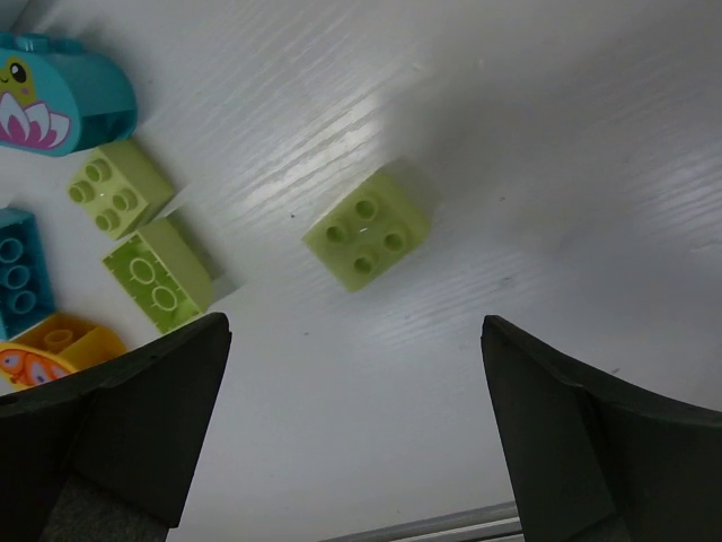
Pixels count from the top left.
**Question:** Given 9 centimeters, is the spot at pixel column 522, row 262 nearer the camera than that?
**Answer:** nope

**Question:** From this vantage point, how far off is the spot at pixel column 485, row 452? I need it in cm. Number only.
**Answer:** 22.4

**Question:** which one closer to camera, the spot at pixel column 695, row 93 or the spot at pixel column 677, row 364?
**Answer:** spot at pixel column 695, row 93

